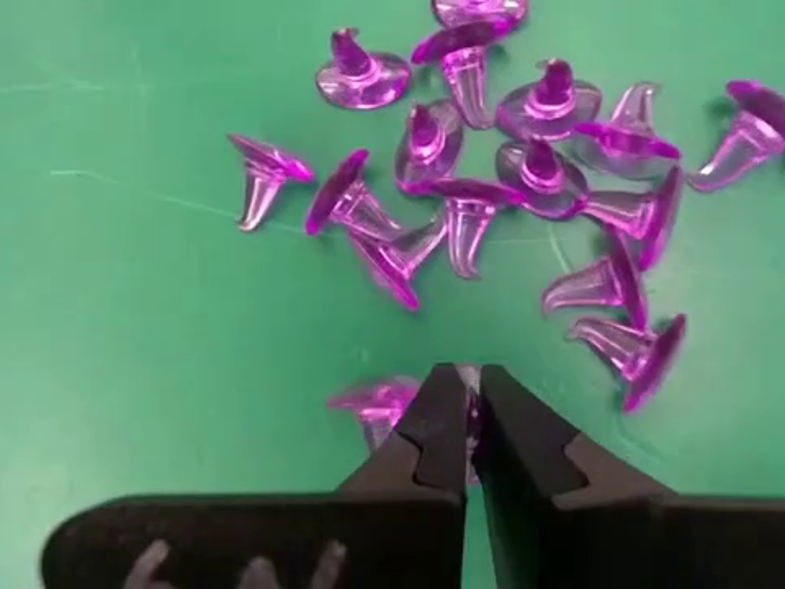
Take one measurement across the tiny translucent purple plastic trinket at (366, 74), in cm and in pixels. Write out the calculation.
Physical span: about 1.9 cm
Opposite edges: (330, 61), (404, 89)
Span in pixels = sqrt((404 - 330)^2 + (89 - 61)^2) = 79 px
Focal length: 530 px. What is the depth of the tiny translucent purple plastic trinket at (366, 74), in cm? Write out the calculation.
Distance from the camera = focal length * physical span / span in pixels = 530 * 1.9 / 79 = 12.7 cm
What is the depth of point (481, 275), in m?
0.13
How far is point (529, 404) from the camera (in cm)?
8.4
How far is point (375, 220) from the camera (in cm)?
13.0
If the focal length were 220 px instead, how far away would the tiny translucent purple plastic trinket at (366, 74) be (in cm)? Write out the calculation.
Distance from the camera = focal length * physical span / span in pixels = 220 * 1.9 / 79 = 5.3 cm
